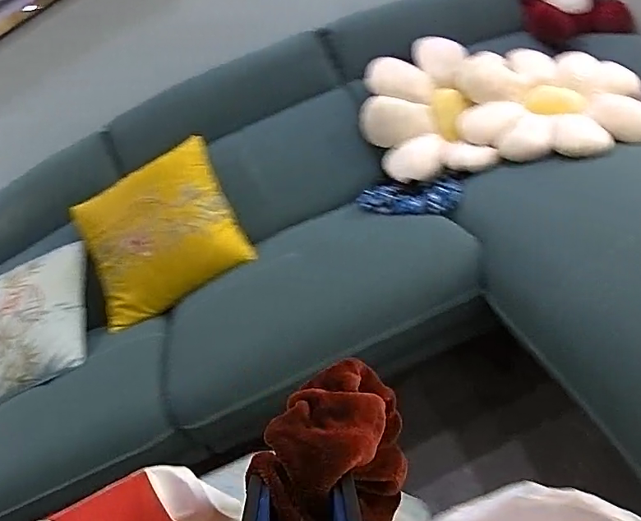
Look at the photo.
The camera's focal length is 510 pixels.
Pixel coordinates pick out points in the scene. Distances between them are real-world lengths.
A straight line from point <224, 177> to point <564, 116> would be 0.92 m long.
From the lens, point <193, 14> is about 1.47 m away.
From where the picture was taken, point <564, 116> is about 1.16 m away.
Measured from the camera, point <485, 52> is 1.41 m away.
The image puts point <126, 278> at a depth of 1.27 m.
